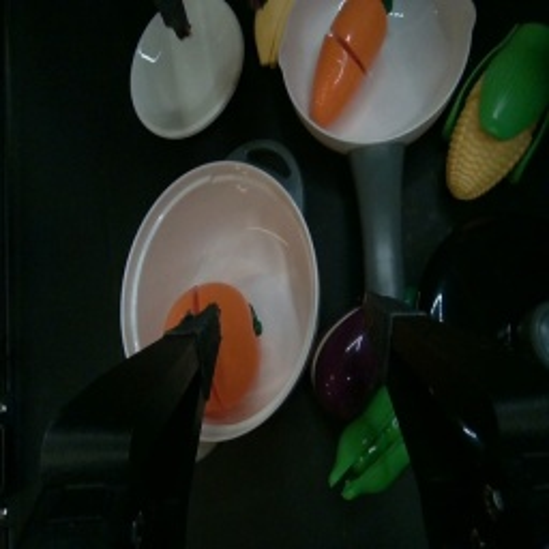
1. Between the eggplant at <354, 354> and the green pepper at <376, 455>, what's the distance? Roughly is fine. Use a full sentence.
The Euclidean distance from the eggplant at <354, 354> to the green pepper at <376, 455> measures 4 cm.
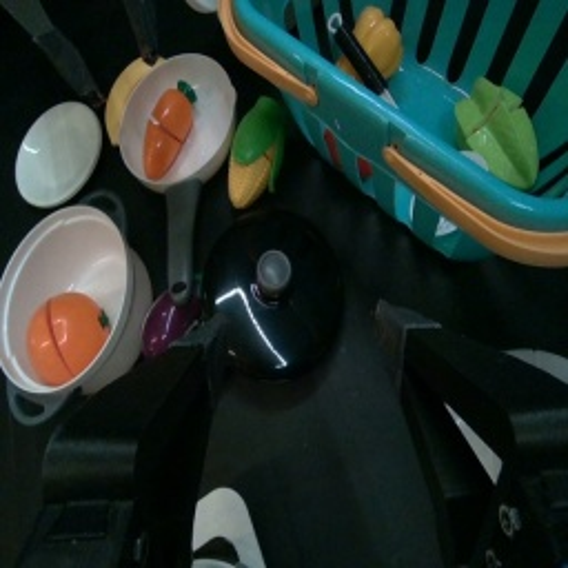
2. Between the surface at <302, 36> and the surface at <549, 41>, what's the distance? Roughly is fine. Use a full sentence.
The Euclidean distance from the surface at <302, 36> to the surface at <549, 41> measures 19 cm.
